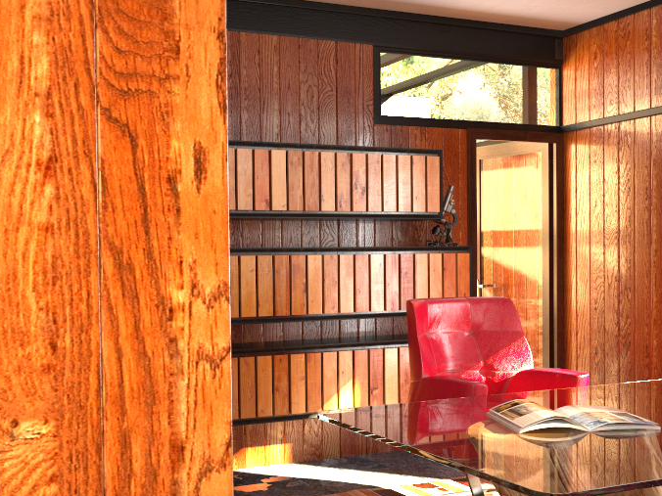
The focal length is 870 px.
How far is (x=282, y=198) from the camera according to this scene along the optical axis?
14.7 ft

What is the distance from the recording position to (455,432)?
99.7 inches

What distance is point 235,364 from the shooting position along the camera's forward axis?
4.33 m

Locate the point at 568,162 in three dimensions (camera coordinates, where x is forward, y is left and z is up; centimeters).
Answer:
(569, -151, 54)

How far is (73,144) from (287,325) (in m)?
3.93

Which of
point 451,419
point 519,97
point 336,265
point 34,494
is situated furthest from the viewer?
point 519,97

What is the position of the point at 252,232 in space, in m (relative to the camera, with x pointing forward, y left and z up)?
(4.73, 0.43, 0.09)

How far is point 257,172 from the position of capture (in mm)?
4406

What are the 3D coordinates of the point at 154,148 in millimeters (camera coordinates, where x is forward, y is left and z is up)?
(966, 198, 112)

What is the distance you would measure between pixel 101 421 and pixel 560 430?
6.25 feet

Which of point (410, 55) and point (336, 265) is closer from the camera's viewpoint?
point (336, 265)

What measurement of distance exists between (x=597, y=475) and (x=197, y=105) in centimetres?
148

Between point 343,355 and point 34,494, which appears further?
point 343,355

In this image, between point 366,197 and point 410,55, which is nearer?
point 366,197

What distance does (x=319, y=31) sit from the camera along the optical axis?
4.93 metres

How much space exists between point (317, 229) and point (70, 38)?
13.1 feet

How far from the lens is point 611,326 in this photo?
17.6 feet

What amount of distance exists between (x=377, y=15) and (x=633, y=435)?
3.25m

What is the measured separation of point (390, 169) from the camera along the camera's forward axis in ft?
15.6

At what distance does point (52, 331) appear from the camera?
2.98 ft

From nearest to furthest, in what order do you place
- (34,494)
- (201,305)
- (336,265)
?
(34,494)
(201,305)
(336,265)

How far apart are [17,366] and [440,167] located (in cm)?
420

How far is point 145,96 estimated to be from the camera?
0.96 m
